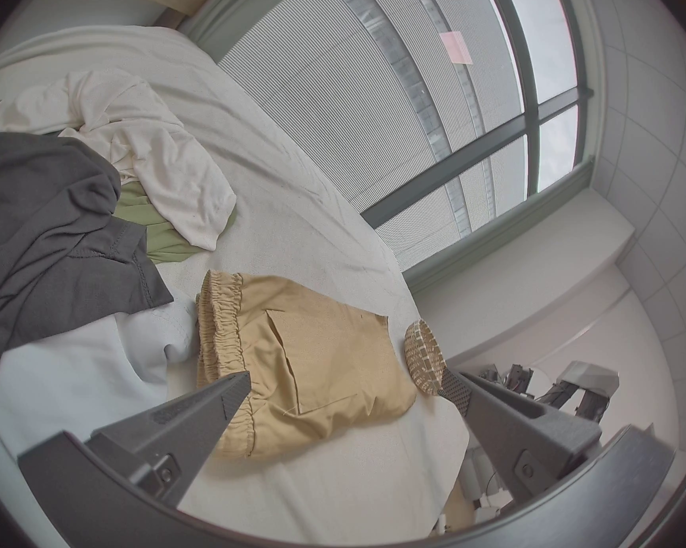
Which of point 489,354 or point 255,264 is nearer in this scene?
point 255,264

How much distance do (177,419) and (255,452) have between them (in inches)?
5.00

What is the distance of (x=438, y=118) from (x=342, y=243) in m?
1.137

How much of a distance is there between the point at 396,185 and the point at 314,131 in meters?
0.699

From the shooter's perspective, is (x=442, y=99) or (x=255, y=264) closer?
(x=255, y=264)

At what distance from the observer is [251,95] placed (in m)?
0.736

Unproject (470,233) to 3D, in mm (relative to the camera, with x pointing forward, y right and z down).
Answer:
(1669, 1157, -362)

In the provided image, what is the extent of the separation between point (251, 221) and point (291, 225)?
116mm

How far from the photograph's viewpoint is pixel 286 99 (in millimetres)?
811

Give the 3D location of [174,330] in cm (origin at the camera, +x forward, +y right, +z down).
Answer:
(12.4, -12.7, 4.3)

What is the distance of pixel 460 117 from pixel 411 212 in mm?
781

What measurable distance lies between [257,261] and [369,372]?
26.3 centimetres

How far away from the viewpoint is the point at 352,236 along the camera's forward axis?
813mm

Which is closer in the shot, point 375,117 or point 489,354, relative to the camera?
point 375,117

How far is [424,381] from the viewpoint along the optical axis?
0.524 metres

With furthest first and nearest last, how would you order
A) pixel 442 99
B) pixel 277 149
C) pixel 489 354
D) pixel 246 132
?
1. pixel 489 354
2. pixel 442 99
3. pixel 277 149
4. pixel 246 132

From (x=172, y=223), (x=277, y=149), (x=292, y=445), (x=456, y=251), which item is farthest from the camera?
(x=456, y=251)

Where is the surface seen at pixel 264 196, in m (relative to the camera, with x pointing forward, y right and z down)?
(0.390, -0.161, -0.159)

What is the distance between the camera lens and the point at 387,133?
1079 millimetres

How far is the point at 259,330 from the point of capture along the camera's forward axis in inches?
7.54

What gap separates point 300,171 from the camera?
2.329 feet

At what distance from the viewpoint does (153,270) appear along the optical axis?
141 mm

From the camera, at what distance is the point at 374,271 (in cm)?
82.7
